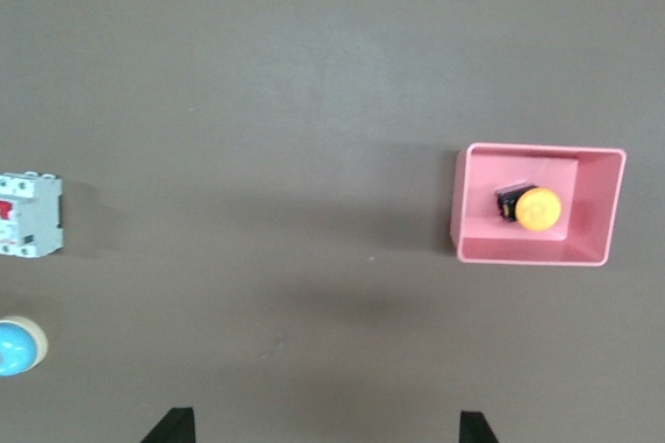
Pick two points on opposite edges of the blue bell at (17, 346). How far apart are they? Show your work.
True span ≈ 6.3 cm
Edges: (17, 316), (17, 374)
Apparent span = 374 − 316 = 58 px
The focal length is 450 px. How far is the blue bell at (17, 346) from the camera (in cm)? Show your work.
Distance = focal length × true span / apparent span = 450 × 6.3 / 58 = 48.9 cm
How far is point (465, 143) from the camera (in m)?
0.463
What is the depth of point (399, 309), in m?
0.508
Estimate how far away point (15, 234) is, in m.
0.409
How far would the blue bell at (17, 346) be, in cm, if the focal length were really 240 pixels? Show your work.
Distance = focal length × true span / apparent span = 240 × 6.3 / 58 = 26.1 cm
